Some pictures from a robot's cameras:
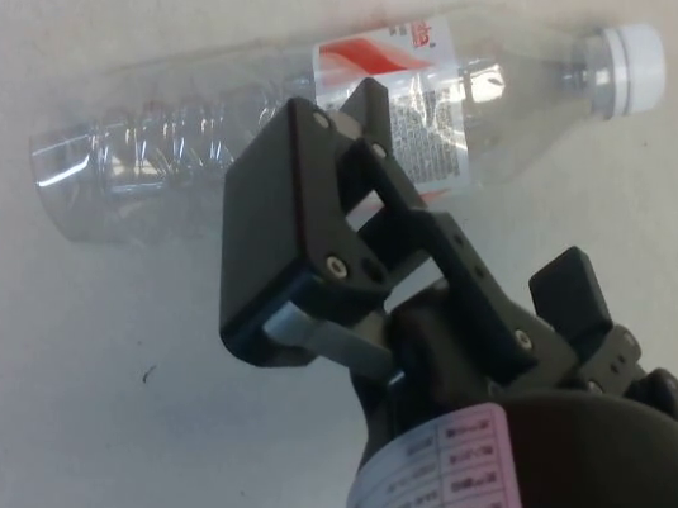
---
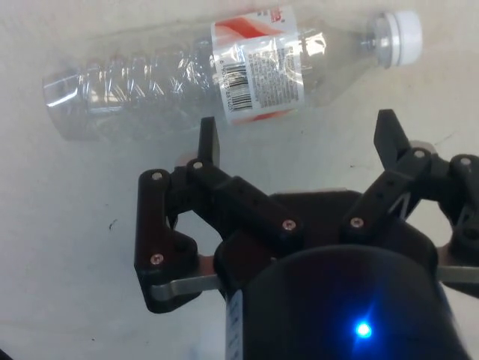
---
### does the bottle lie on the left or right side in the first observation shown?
Right

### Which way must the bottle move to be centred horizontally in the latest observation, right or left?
Right

